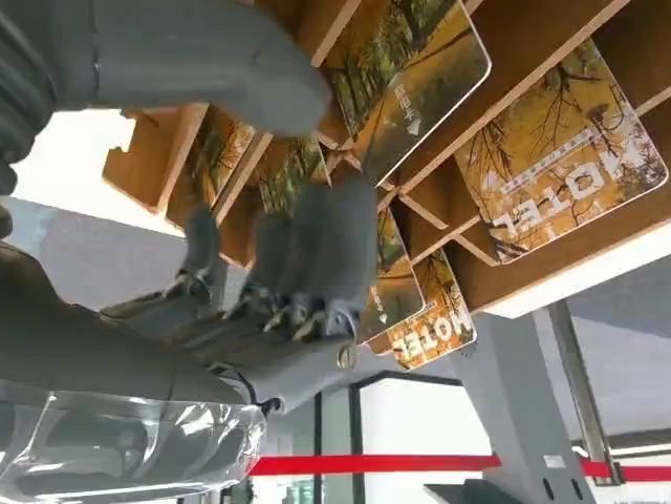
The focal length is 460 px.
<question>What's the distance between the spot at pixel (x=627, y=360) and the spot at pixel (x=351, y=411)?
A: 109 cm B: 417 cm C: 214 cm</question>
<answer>C</answer>
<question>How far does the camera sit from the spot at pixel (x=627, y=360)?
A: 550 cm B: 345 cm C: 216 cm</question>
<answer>B</answer>
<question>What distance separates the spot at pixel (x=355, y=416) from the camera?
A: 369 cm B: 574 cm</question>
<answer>A</answer>
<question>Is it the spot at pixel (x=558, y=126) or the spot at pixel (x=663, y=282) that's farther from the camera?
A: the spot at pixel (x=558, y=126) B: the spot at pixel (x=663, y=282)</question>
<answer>B</answer>
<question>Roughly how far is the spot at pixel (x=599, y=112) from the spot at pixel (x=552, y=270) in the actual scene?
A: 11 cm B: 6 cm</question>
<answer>B</answer>
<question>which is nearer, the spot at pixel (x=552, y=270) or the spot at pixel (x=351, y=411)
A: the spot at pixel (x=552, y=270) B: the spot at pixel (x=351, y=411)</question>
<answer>A</answer>
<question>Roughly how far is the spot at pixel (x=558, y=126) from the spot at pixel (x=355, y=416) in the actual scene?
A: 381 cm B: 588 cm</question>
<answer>A</answer>
